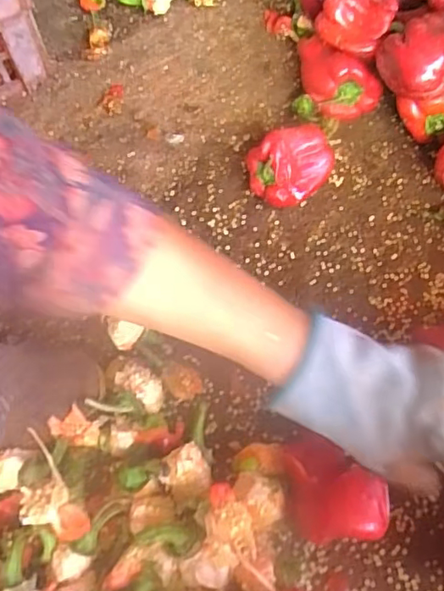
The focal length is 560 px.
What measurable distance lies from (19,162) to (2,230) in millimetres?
30

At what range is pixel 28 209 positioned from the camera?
0.773ft

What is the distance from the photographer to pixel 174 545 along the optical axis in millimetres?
394

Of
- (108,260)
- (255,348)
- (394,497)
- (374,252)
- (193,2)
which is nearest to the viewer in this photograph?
(108,260)

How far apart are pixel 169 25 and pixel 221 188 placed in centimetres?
18.7

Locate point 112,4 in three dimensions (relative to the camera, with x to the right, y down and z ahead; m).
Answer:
(-0.109, -0.294, 0.568)

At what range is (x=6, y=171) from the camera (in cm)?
23.0

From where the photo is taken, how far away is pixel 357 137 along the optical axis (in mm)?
535

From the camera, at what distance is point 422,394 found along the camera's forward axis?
306mm

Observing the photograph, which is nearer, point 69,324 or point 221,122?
point 69,324

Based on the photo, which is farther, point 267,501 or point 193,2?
point 193,2

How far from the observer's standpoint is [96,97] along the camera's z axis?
56.8 centimetres

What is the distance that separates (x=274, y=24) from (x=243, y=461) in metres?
0.42

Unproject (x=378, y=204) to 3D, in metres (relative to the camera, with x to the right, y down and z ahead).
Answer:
(0.149, -0.086, 0.515)

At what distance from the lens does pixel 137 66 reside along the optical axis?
57.5 centimetres

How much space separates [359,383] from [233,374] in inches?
7.08

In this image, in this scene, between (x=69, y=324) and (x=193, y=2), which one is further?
(x=193, y=2)

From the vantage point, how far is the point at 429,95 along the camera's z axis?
447 mm

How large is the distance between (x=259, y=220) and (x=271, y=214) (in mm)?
13

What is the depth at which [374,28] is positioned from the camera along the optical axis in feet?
1.48

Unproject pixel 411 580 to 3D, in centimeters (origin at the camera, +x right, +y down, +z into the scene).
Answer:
(14.0, 21.1, 40.2)

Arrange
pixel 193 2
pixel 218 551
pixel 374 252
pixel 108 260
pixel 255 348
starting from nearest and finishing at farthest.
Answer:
pixel 108 260, pixel 255 348, pixel 218 551, pixel 374 252, pixel 193 2

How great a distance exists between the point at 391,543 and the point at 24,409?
304 mm
